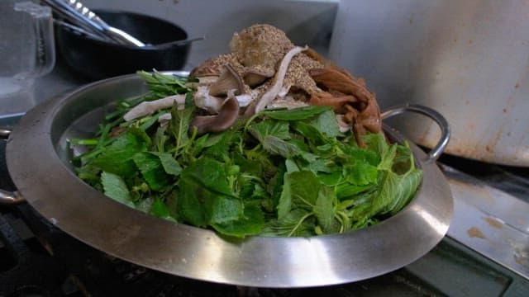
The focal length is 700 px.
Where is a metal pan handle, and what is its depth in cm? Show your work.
Location: (431, 116)
Opposite edges: (402, 105), (447, 144)
Apparent span = √((447 - 402)² + (144 - 105)²) = 60 px
Real span ≈ 5.7 cm
Depth = focal length × real span / apparent span = 700 × 5.7 / 60 = 66.5 cm
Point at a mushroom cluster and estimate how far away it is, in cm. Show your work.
Location: (277, 83)
Opposite edges: (131, 110), (374, 96)
Apparent span = √((374 - 131)² + (110 - 96)²) = 243 px
Real span ≈ 20.8 cm
Depth = focal length × real span / apparent span = 700 × 20.8 / 243 = 59.9 cm
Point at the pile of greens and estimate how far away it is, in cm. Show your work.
Location: (249, 168)
Opposite edges: (70, 141), (417, 186)
Apparent span = √((417 - 70)² + (186 - 141)²) = 350 px
Real span ≈ 26.3 cm
Depth = focal length × real span / apparent span = 700 × 26.3 / 350 = 52.6 cm
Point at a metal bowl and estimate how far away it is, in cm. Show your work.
Location: (198, 243)
Opposite edges: (7, 161), (420, 256)
Apparent span = √((420 - 7)² + (256 - 161)²) = 424 px
Real span ≈ 28.7 cm
Depth = focal length × real span / apparent span = 700 × 28.7 / 424 = 47.4 cm
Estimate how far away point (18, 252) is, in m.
0.542
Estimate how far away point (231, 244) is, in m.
0.462
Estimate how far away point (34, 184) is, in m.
0.491
